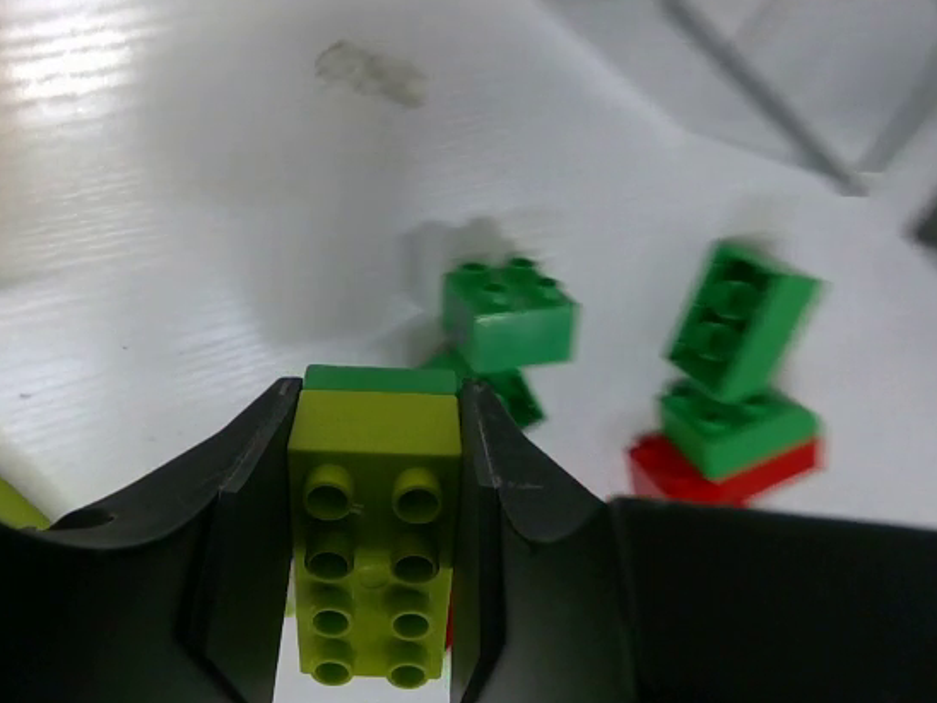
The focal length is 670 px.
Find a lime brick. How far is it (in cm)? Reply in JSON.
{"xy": [375, 457], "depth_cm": 11.8}
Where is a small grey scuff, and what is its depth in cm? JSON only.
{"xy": [375, 76], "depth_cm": 18.1}
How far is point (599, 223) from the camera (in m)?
0.219
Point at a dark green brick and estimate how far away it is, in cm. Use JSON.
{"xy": [751, 303], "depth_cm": 22.1}
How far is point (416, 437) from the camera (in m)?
0.122
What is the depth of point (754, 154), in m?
0.223
